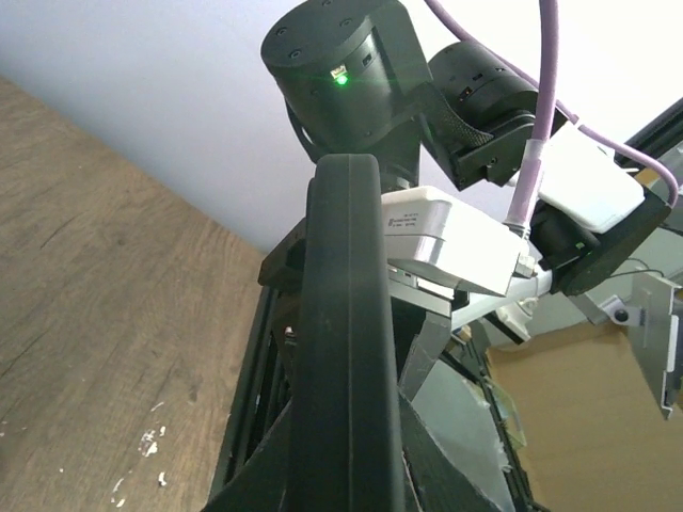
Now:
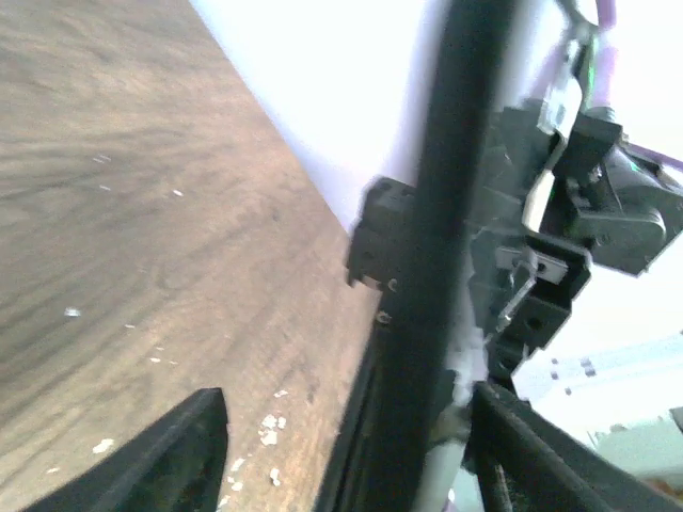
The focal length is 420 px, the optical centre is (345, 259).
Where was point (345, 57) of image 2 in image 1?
[144, 51]
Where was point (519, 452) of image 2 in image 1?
on the gripper
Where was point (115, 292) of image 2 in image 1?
out of view
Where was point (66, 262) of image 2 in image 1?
out of view
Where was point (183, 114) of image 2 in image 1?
out of view
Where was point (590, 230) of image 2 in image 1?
moved
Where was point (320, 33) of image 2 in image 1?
[109, 34]
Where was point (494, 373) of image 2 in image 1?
moved
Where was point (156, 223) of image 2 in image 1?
out of view
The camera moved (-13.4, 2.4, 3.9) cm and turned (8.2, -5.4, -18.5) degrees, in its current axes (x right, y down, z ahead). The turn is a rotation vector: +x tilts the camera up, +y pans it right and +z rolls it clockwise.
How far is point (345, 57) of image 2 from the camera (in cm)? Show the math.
Same point in image 1: (144, 51)
Lens distortion: small
With the camera's turn undone = (144, 51) rotated by (-8.2, 5.4, 18.5) degrees = (260, 85)
Parallax in x = 260 - 345 = -85 px
Pixels from centre = 260 - 345 = -85 px
Depth = (focal length * move right - pixels from centre * move ahead) / parallax = (420 * (-13.4) - (-85) * 3.9) / (-85) = (-5628 - (-331.5)) / (-85) = -5296.5 / (-85) = 62.3 cm
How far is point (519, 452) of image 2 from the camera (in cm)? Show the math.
Same point in image 1: it moves with the camera, so can't triangulate
Depth ~ 7.4 cm
